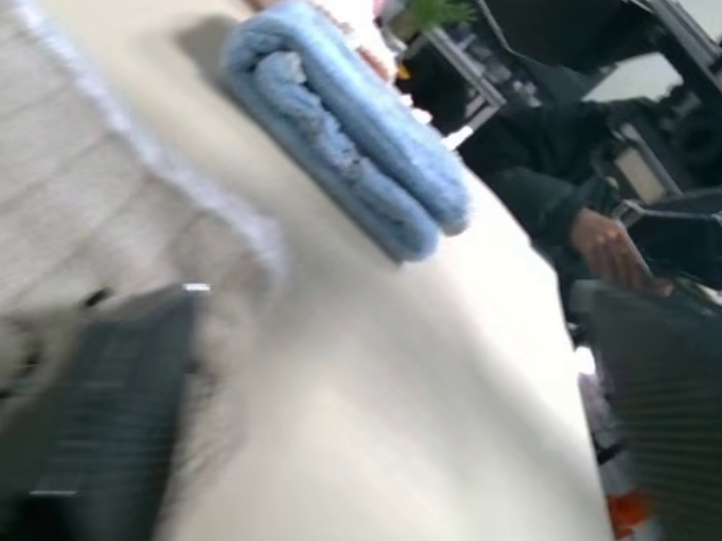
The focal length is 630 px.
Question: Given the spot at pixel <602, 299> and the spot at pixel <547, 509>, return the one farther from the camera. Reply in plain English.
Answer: Of the spot at pixel <602, 299> and the spot at pixel <547, 509>, the more distant from the viewpoint is the spot at pixel <547, 509>.

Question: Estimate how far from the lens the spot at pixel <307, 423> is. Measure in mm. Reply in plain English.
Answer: Seen from the camera, the spot at pixel <307, 423> lies at a depth of 179 millimetres.

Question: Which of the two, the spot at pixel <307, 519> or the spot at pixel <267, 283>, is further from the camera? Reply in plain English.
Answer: Comparing the spot at pixel <307, 519> with the spot at pixel <267, 283>, the object at greater depth is the spot at pixel <267, 283>.

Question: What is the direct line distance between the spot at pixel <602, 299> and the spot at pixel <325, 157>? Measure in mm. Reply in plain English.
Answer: Measured in 3D, the distance from the spot at pixel <602, 299> to the spot at pixel <325, 157> is 234 millimetres.

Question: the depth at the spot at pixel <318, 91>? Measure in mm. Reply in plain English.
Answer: Looking through the camera, the spot at pixel <318, 91> is about 320 millimetres away.

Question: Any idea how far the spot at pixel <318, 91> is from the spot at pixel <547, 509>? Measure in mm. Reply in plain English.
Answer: The distance from the spot at pixel <318, 91> to the spot at pixel <547, 509> is 222 millimetres.

